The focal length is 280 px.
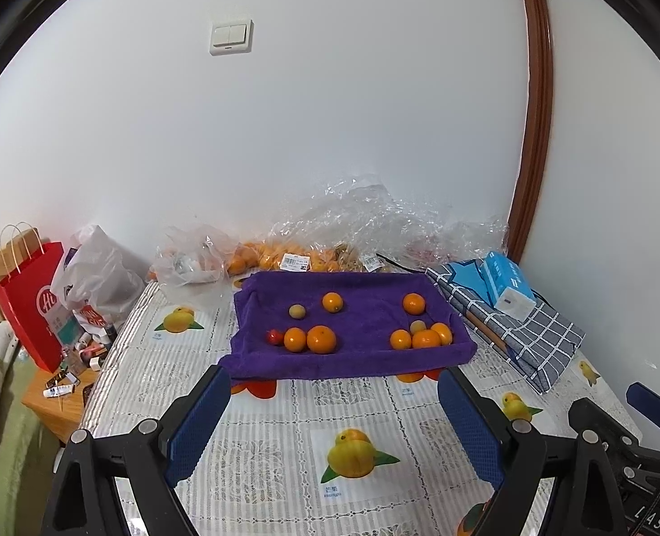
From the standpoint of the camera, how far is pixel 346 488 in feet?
0.70

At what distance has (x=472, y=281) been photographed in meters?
0.53

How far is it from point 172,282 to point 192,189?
0.30m

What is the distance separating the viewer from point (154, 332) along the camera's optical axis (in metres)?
0.38

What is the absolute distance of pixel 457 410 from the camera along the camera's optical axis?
8.6 cm

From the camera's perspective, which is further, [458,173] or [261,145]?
[458,173]

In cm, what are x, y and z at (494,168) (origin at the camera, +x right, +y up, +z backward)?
(45.8, 29.1, -64.3)

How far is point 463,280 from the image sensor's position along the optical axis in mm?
523

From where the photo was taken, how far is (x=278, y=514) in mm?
181

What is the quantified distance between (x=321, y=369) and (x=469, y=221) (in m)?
0.61

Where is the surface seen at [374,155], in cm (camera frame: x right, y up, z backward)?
(10.2, 26.1, -59.9)

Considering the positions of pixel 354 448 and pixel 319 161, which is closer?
pixel 354 448

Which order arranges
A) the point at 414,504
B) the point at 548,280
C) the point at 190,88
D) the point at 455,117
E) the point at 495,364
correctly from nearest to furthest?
the point at 414,504
the point at 495,364
the point at 190,88
the point at 455,117
the point at 548,280

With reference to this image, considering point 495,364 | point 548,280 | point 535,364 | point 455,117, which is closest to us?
point 535,364

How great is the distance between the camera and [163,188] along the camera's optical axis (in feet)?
1.80

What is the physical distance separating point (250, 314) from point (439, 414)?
0.30 metres

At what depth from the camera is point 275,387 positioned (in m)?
0.33

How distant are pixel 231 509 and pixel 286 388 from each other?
6.85 inches

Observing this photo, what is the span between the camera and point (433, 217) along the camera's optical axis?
26.26 inches

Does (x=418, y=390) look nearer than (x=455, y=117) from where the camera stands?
Yes

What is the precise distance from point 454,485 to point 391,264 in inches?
17.53

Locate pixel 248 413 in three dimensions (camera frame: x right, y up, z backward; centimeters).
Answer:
(-9.9, -17.1, -28.8)

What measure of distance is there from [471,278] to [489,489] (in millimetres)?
433
